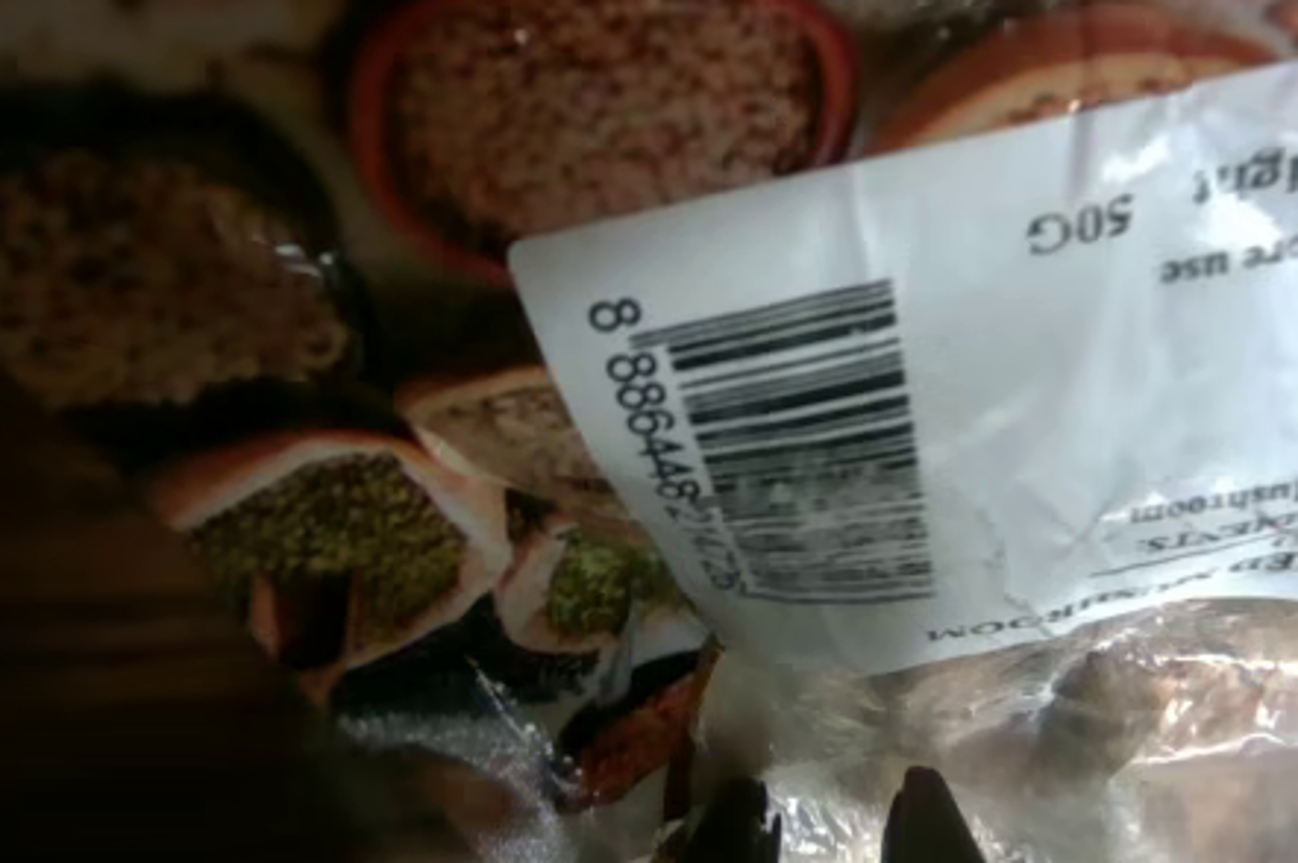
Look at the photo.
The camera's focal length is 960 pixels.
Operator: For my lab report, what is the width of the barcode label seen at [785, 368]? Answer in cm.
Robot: 1.4 centimetres
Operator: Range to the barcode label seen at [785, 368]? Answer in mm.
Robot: 58 millimetres
